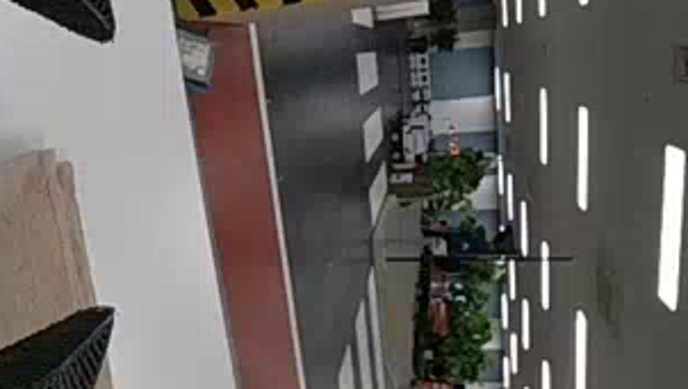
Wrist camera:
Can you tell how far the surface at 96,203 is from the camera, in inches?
15.2
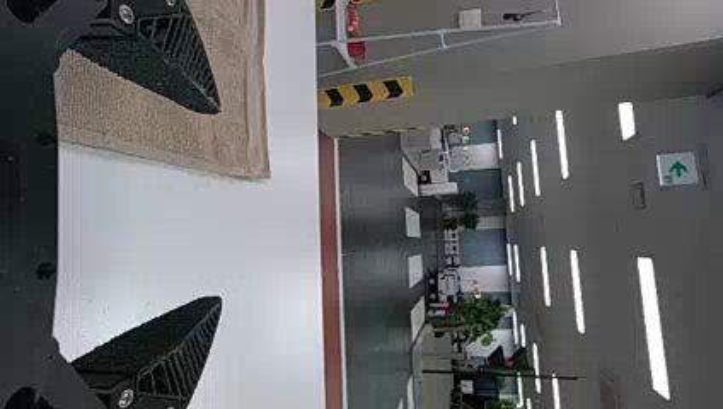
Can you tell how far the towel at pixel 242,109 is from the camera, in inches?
17.2
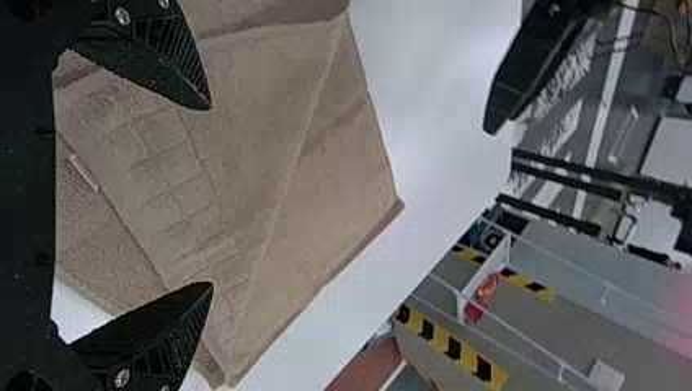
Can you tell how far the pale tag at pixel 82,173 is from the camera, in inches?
9.5
